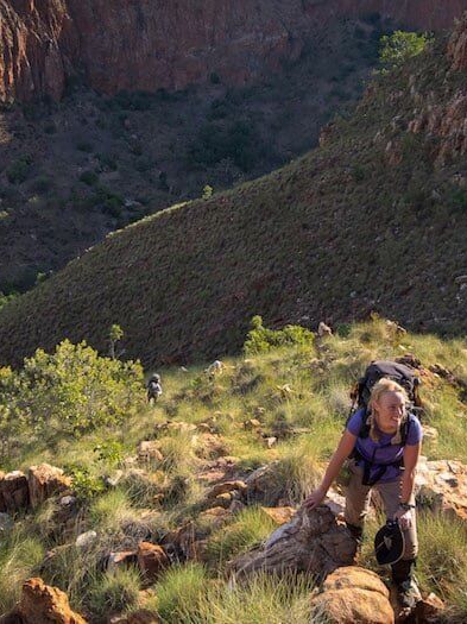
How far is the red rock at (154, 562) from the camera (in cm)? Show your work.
Edge pixels: (150, 542), (150, 582)
Physical size ≈ 32.4 cm
Apparent size = 582 - 542 = 40 px
Focal length ≈ 520 px
Distance from the camera = focal length · physical size / apparent size = 520 · 32.4 / 40 = 421.2 cm
